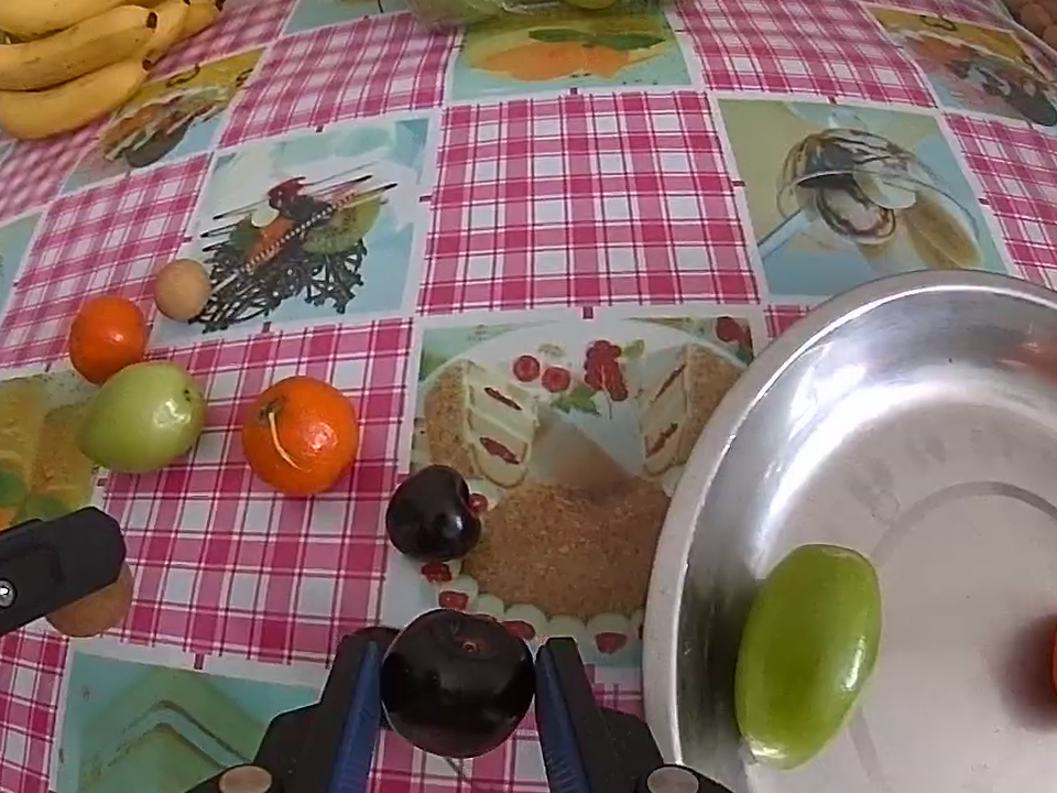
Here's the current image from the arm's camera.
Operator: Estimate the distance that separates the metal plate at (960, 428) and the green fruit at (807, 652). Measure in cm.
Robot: around 10.8 centimeters
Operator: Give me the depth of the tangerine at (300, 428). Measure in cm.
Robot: around 19.6 centimeters
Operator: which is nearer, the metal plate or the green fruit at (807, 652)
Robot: the green fruit
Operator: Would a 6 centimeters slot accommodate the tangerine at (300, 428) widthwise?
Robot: yes
